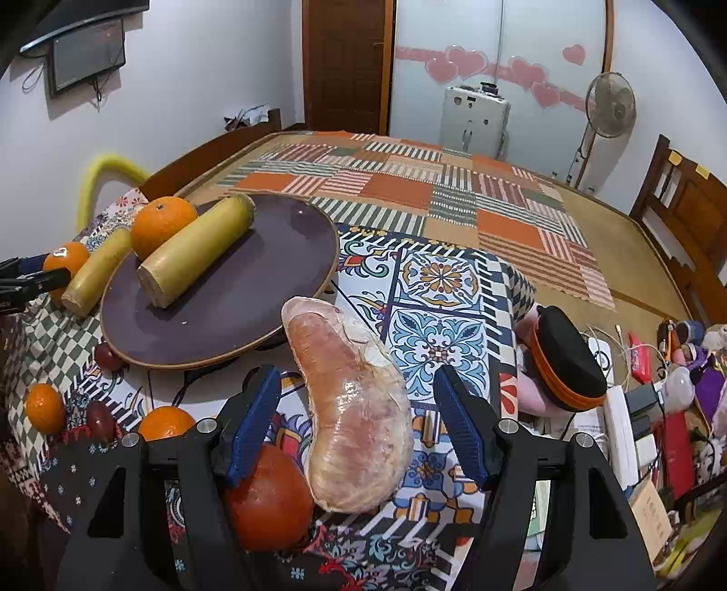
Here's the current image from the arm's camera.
How far back from the lens is pixel (235, 361)? I need it in inches. Just the number.
Answer:
6
how far away is pixel (271, 207) from the camera in this shot
I need it in inches. Just the number.
Answer:
9
In terms of depth, which comes first from the camera: pixel (460, 331) or pixel (227, 200)?
Answer:
pixel (460, 331)
From where the camera stands, is pixel (437, 393) or pixel (464, 225) closer?
Answer:
pixel (437, 393)
What's the distance to pixel (218, 225) from the camera position? I need it in inches. Just the number.
Answer:
7
